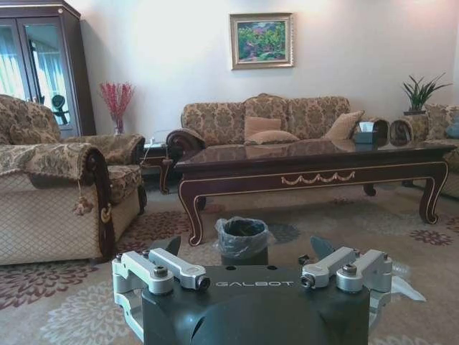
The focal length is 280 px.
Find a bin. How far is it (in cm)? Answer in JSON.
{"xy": [244, 241], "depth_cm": 116.5}
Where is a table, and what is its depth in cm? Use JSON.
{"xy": [308, 162], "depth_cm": 166.3}
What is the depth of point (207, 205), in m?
2.552
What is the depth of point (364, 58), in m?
3.675
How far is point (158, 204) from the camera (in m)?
2.662
